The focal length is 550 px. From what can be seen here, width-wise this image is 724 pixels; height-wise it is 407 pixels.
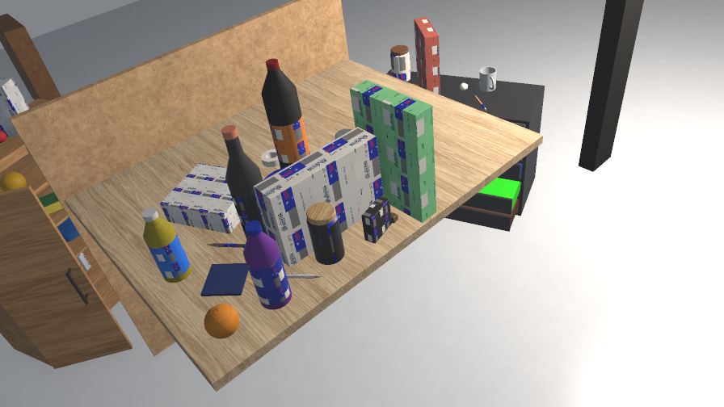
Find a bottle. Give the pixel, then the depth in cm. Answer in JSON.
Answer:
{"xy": [284, 115], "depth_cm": 136.8}

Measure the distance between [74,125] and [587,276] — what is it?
69.41 inches

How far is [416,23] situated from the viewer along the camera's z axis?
2.136 metres

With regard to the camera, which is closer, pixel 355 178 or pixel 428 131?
pixel 428 131

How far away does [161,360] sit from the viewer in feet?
6.448

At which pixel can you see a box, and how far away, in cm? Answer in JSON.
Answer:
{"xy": [202, 200], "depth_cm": 134.5}

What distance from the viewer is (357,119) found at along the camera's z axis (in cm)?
125.4

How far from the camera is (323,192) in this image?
3.895 feet

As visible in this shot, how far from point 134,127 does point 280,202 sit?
0.699 metres

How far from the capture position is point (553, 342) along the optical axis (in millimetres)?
1835

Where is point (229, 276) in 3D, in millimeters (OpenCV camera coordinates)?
(-291, 161, 1211)

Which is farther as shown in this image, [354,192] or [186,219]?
[186,219]

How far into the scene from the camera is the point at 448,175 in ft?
4.614

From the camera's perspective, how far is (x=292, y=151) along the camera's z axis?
143.7 cm

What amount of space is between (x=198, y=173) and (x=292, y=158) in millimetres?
247

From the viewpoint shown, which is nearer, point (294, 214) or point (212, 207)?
point (294, 214)

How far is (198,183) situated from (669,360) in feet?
5.021

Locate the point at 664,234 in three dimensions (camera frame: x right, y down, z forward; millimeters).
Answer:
(1182, 122, 2148)

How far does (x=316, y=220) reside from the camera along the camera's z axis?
1.128 meters
